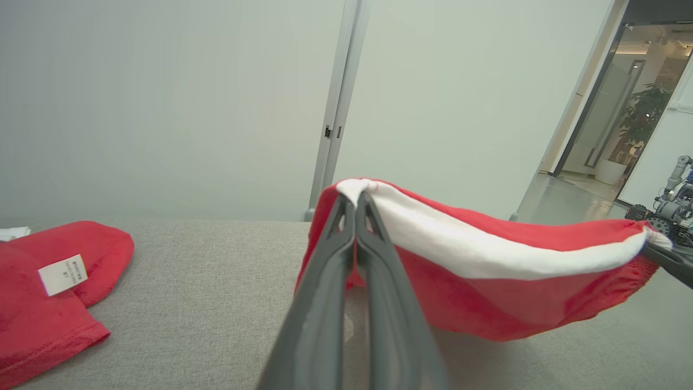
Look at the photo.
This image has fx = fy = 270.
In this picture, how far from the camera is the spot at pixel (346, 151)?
0.774 meters
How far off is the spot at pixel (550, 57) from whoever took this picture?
0.893 meters
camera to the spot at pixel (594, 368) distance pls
0.299 meters
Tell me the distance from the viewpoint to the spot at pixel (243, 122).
0.634 meters
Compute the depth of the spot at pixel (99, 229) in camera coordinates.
0.272 meters
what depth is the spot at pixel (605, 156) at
3.487 meters
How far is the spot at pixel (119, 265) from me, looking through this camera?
0.265 meters
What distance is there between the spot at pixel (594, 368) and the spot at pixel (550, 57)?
0.989 meters
